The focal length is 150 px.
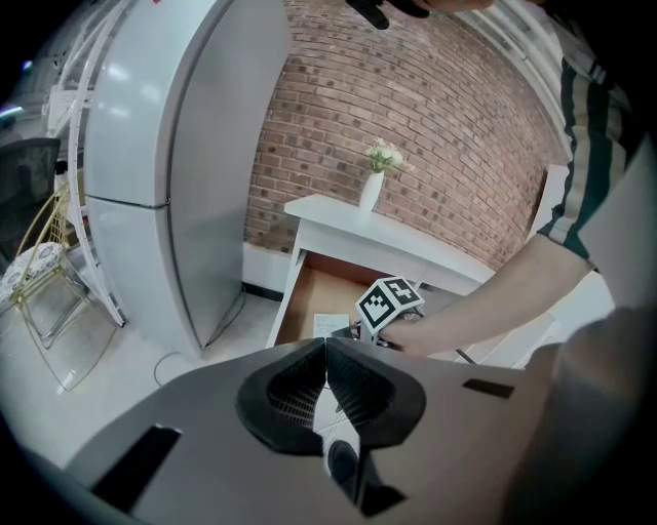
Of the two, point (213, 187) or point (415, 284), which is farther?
point (213, 187)

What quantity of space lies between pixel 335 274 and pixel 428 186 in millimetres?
777

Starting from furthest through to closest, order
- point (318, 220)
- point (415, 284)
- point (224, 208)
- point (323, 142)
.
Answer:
point (323, 142)
point (224, 208)
point (415, 284)
point (318, 220)

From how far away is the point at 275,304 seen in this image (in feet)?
3.43

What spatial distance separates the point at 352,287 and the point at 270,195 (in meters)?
0.67

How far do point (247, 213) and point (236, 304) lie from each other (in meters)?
0.59

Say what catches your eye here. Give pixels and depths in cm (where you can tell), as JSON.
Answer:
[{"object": "white vase", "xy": [371, 189], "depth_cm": 67.3}, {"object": "grey fridge", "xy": [174, 154]}]

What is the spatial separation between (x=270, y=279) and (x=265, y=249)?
207 millimetres

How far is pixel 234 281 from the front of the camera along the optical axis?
0.87 m

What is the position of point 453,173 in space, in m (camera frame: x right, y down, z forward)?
(0.752, -0.533, 0.694)

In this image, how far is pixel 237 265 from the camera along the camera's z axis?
2.808 ft

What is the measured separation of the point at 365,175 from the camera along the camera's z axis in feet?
2.40

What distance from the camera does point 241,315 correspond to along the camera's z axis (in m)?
0.89

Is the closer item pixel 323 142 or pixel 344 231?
pixel 344 231

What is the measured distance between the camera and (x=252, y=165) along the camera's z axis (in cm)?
64.6

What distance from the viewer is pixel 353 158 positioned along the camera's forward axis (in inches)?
27.27

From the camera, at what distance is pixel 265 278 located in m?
1.00

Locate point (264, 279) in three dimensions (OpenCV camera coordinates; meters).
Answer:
(-0.416, 0.108, 1.000)
